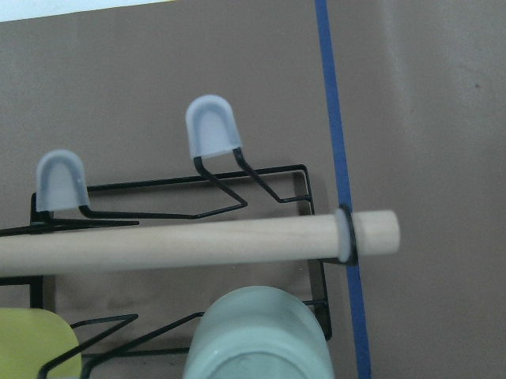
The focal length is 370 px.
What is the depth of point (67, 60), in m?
0.344
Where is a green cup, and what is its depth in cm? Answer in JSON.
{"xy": [258, 335], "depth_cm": 13.8}
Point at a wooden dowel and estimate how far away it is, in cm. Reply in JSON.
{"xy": [197, 245], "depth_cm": 11.5}
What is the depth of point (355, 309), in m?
0.277
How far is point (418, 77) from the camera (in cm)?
30.8
